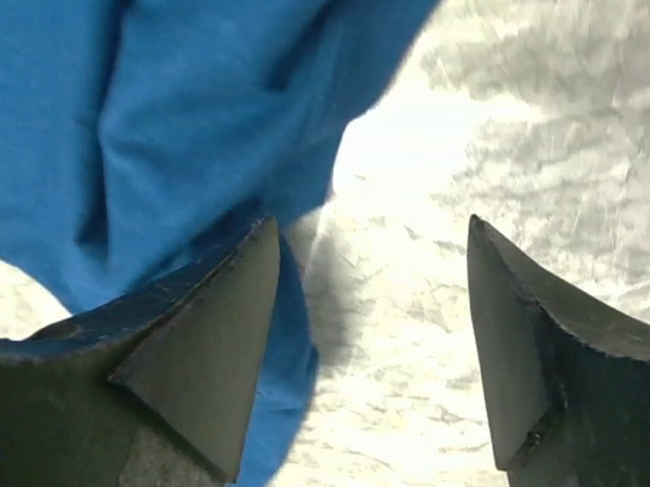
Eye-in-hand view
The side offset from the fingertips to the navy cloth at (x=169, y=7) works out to 3.0 inches to the left.
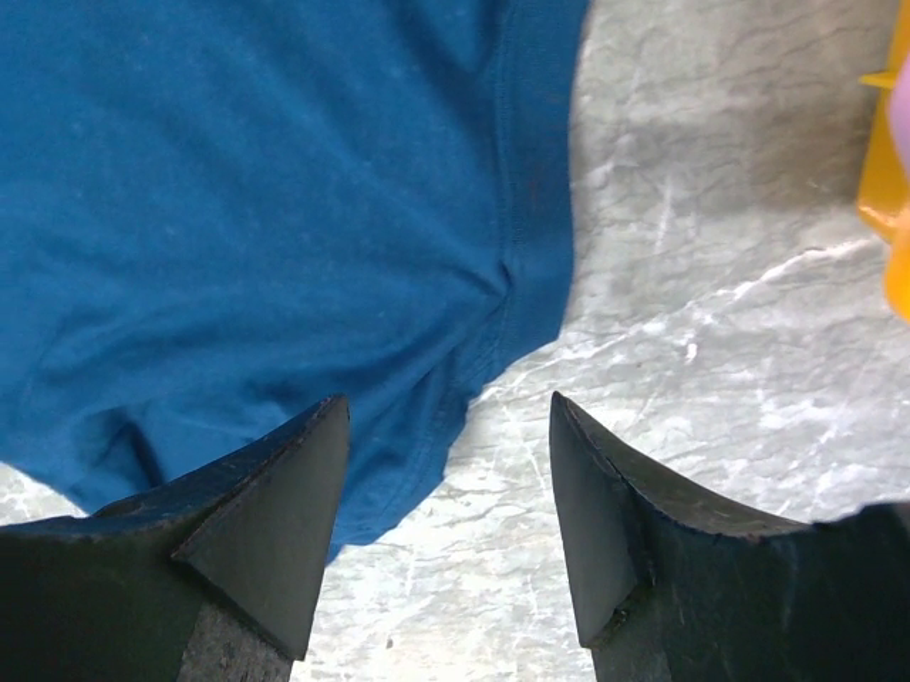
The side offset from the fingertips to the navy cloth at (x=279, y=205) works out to 2.6 inches to the left.
